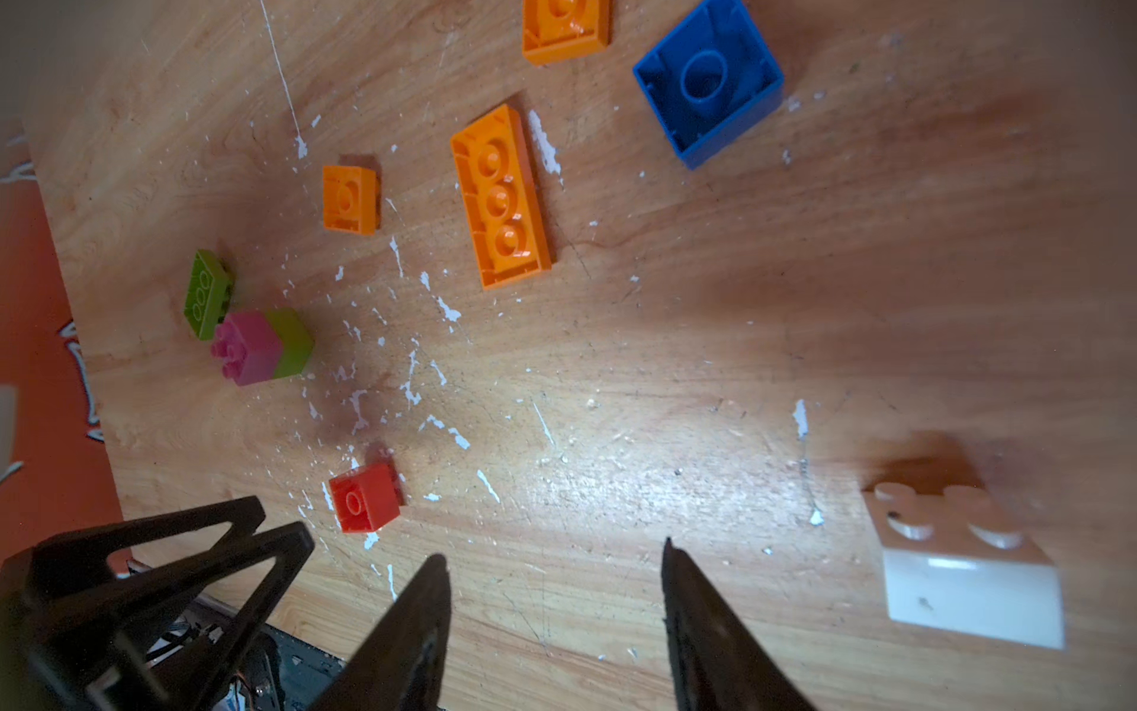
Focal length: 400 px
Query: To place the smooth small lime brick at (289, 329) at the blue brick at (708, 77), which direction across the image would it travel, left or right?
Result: right
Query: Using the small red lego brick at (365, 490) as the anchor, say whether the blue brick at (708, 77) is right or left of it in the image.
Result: right
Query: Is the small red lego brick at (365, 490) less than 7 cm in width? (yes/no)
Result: yes
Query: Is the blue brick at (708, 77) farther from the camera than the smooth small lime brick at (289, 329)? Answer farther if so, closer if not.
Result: closer
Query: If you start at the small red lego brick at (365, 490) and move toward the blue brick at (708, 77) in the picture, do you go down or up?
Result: up
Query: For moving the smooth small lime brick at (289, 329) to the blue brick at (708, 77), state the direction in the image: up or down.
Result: up
